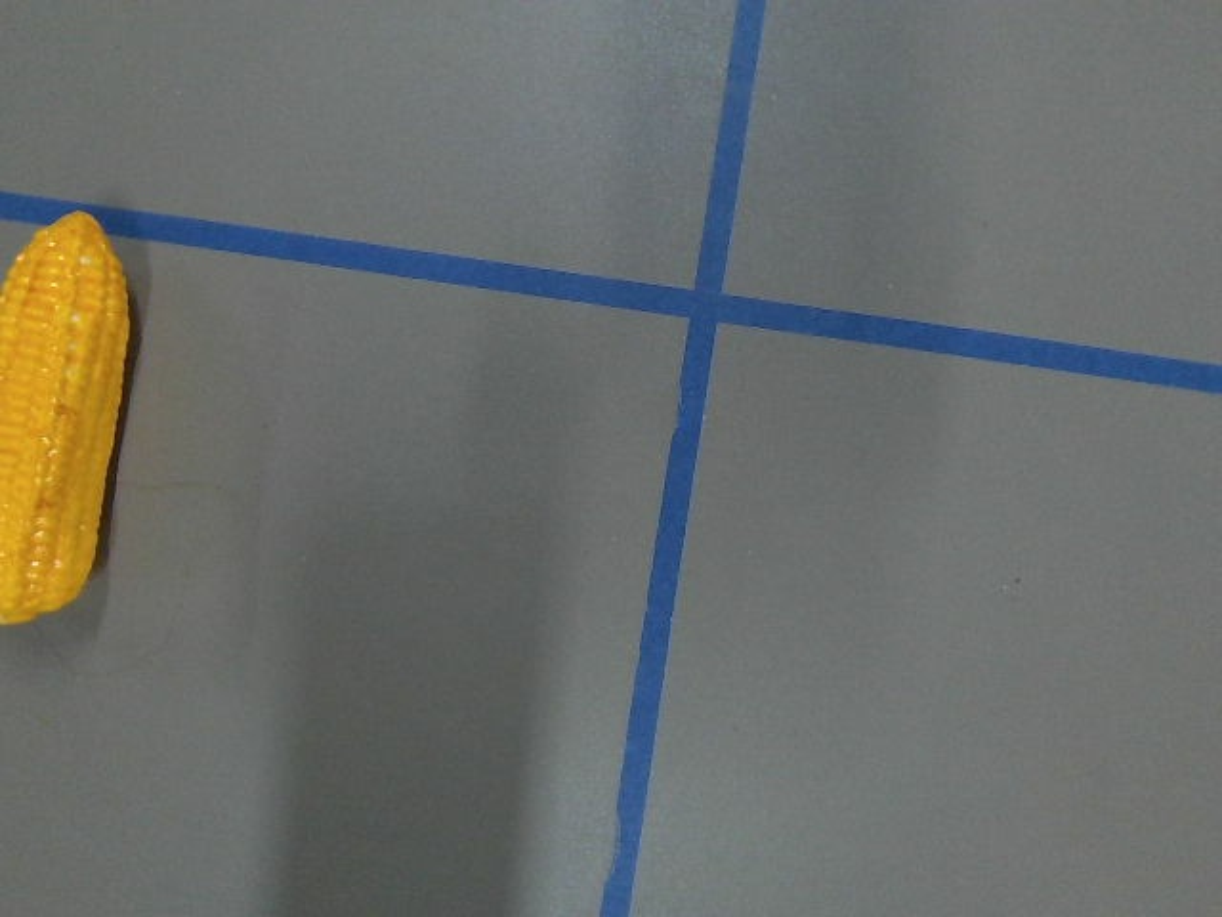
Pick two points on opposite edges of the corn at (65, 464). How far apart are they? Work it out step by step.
Real size ≈ 13.0 cm
Opposite edges: (65, 216), (65, 604)
Size in pixels = 604 − 216 = 388 px
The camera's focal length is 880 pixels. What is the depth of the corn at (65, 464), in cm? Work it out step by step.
Depth = focal length × real size ÷ size in pixels = 880 × 13.0 ÷ 388 = 29.5 cm
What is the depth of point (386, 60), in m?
0.323
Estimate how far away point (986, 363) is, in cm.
31.8
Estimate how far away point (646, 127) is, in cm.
32.1
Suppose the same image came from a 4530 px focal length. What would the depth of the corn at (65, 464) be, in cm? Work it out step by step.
Depth = focal length × real size ÷ size in pixels = 4530 × 13.0 ÷ 388 = 151.8 cm
